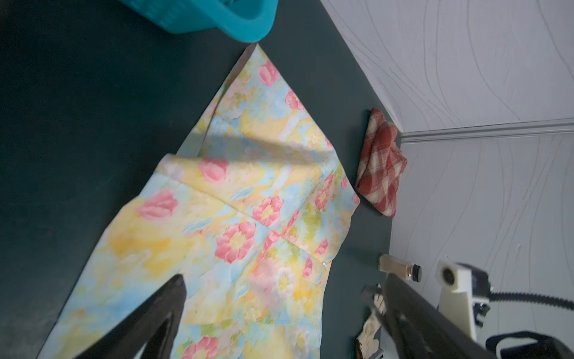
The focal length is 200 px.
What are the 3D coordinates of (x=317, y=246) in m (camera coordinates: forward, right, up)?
(0.352, 0.059, -0.119)

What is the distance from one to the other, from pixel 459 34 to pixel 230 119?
475mm

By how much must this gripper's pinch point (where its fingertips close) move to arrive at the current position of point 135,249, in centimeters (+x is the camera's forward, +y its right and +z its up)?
(8.5, -13.2, -1.3)

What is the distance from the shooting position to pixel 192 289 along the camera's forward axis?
0.21 meters

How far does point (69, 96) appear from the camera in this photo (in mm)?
152

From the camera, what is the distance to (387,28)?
1.358 ft

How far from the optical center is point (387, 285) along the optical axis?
0.305ft

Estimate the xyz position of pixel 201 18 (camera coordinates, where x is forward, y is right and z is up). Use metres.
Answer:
(0.127, -0.052, 0.092)

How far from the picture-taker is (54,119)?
0.15 metres

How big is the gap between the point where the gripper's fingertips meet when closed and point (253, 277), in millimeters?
195

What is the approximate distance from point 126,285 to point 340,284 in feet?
1.31

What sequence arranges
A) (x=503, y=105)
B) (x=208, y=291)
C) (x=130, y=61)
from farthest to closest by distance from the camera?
(x=503, y=105) → (x=208, y=291) → (x=130, y=61)

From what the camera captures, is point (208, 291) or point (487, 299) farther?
point (487, 299)

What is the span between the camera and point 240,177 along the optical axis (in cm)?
21.0

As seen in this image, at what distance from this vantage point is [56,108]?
147 mm

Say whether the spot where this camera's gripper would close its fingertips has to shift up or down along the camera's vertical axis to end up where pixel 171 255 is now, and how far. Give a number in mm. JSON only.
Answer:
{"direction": "down", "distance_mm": 25}

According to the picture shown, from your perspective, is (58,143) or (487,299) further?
(487,299)

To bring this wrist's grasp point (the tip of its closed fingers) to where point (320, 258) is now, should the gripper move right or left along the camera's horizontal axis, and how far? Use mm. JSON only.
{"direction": "right", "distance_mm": 66}

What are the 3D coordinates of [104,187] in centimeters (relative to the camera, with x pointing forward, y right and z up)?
(16.7, -14.9, -1.1)

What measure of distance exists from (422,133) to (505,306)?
1.668 feet

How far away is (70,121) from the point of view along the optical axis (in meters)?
0.15

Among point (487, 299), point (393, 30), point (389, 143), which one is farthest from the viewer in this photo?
point (389, 143)

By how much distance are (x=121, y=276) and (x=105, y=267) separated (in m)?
0.02

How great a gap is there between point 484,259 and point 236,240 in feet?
2.31

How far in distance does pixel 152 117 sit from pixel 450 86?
66.3 centimetres

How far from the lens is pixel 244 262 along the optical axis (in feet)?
0.81
